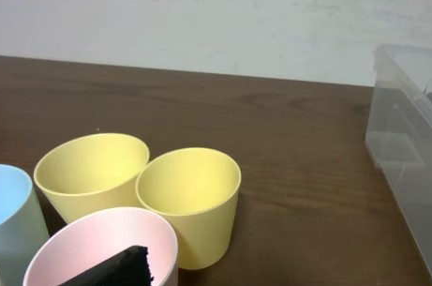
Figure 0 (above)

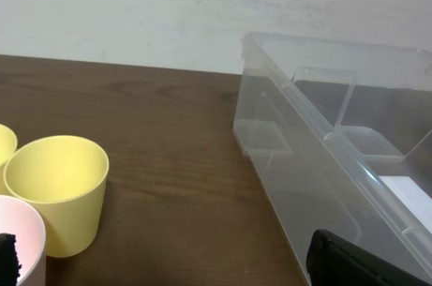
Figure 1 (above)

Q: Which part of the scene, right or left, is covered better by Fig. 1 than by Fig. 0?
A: right
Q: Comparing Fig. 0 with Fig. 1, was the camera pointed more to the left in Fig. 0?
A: yes
